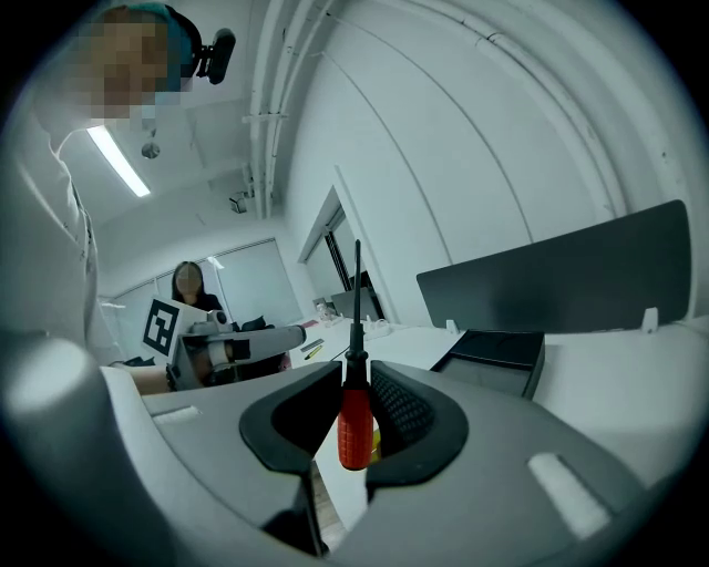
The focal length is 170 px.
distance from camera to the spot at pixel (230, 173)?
Depth: 2372 mm.

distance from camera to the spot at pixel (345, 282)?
Depth: 1884 mm.

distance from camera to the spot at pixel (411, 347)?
Depth: 613 mm.

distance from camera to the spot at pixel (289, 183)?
Depth: 2124 mm.

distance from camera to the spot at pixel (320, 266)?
Depth: 2395 mm.

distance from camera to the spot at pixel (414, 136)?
Depth: 530 mm.

